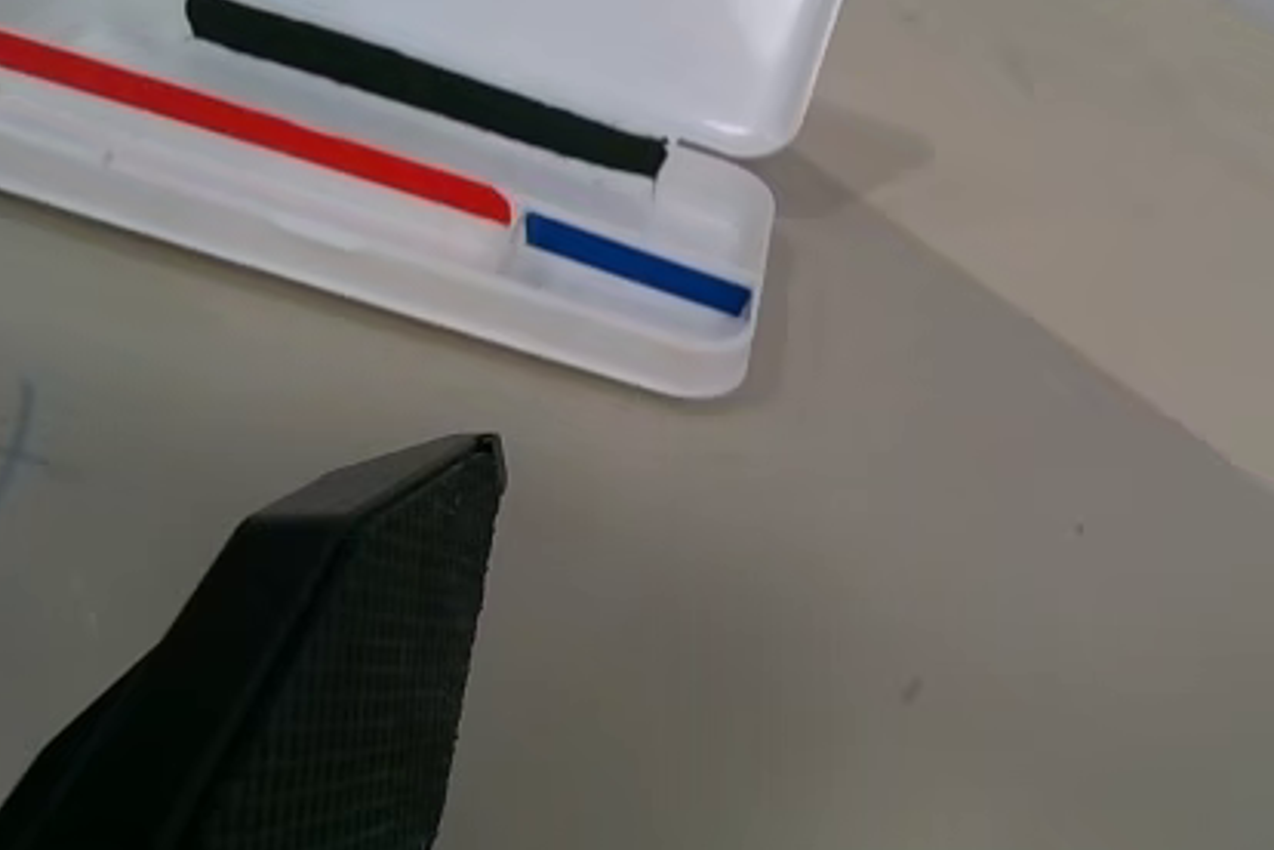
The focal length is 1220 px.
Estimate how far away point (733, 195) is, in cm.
33.9
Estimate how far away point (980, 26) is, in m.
0.53
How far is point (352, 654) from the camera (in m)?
0.07
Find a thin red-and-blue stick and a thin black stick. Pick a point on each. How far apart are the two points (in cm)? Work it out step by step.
Thin red-and-blue stick: at (361, 164), depth: about 28.4 cm
Thin black stick: at (426, 87), depth: about 31.3 cm
Offset across the image: about 2.5 cm
Depth offset = 31.3 - 28.4 = 2.9 cm
Total distance = sqrt(offset across the image^2 + depth offset^2) = sqrt(2.5^2 + 2.9^2) = 3.8 cm
